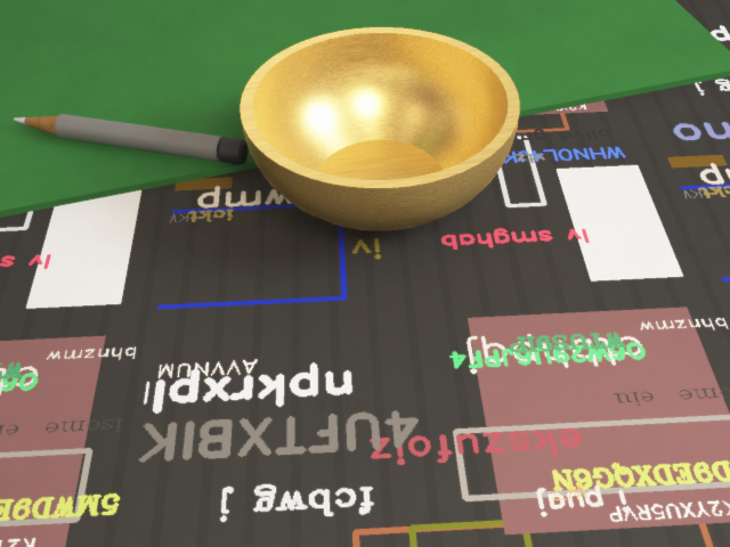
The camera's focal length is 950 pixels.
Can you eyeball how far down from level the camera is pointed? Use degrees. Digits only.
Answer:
45
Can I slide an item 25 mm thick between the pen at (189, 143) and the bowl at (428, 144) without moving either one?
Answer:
no
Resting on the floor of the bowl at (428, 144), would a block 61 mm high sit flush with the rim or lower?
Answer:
no
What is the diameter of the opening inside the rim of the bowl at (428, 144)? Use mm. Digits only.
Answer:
83
